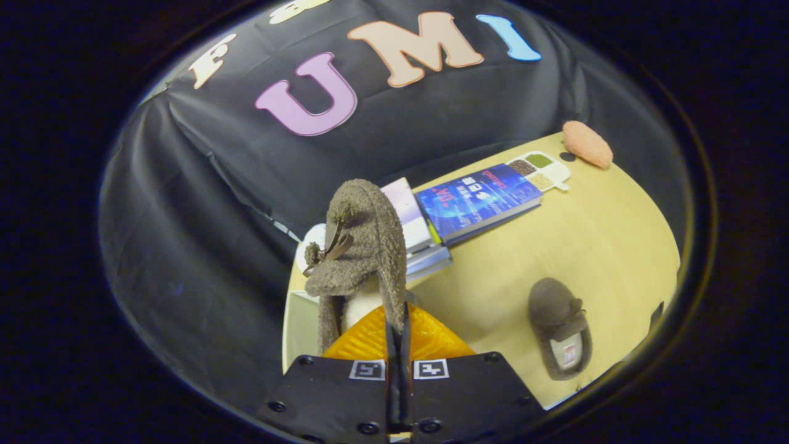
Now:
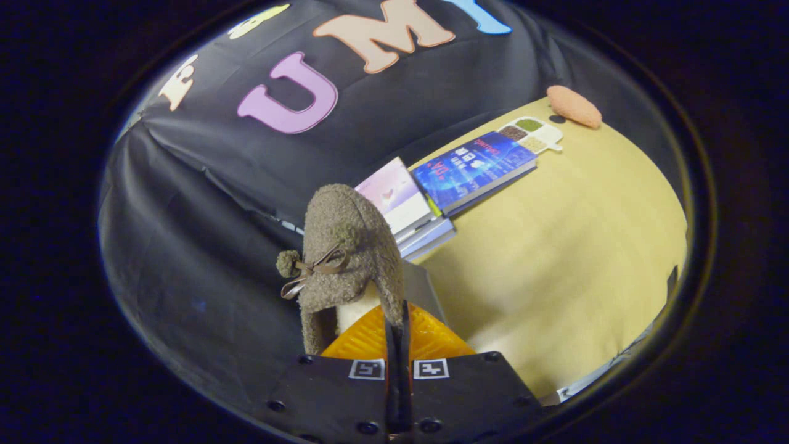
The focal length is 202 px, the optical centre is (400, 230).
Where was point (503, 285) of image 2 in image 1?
[491, 318]
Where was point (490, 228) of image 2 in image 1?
[486, 260]
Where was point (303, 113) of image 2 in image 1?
[319, 117]
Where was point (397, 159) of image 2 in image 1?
[402, 179]
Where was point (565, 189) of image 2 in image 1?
[565, 228]
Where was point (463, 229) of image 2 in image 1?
[459, 258]
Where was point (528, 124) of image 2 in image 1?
[538, 160]
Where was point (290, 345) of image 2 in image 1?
[263, 344]
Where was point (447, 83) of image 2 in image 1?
[466, 108]
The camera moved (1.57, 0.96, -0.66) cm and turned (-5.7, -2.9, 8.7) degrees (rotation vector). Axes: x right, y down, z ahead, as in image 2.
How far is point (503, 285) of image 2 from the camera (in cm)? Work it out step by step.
Same point in image 1: (491, 318)
Lens distortion: too large to triangulate
Depth ≈ 31.6 cm
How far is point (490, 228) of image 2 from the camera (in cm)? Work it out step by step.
Same point in image 1: (486, 260)
Lens distortion: small
With the camera's turn undone = (486, 260) rotated by (5.7, 2.9, -8.7) degrees = (500, 226)
Disparity in x = 500 - 490 = 10 px
Pixels from centre = 500 - 400 = 100 px
Depth = (focal length * move right - pixels from centre * move ahead) / disparity = (202 * 1.57 - 100 * (-0.66)) / 10 = (317.14 - (-66)) / 10 = 383.14 / 10 = 38.3 cm
